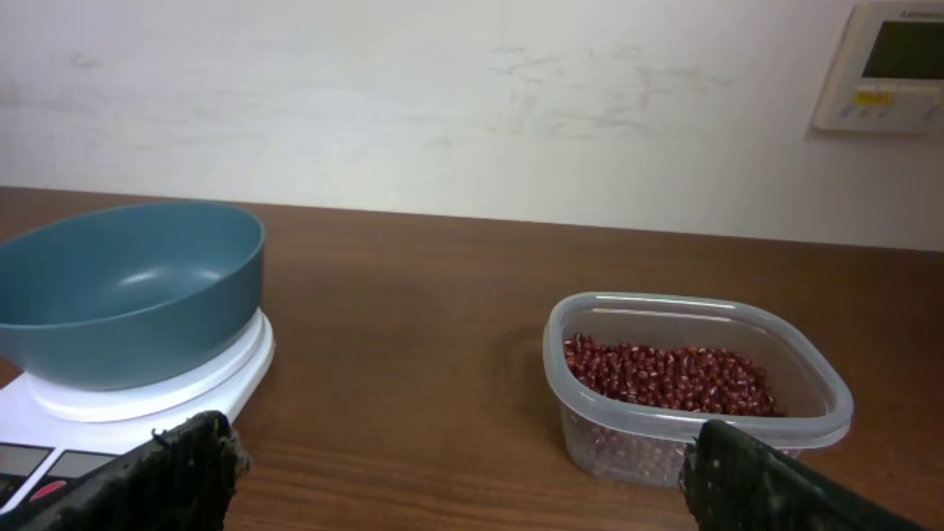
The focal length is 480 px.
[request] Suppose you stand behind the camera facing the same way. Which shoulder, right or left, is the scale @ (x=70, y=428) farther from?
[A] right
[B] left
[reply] A
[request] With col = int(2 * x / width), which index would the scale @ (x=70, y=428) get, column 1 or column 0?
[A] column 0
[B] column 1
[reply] A
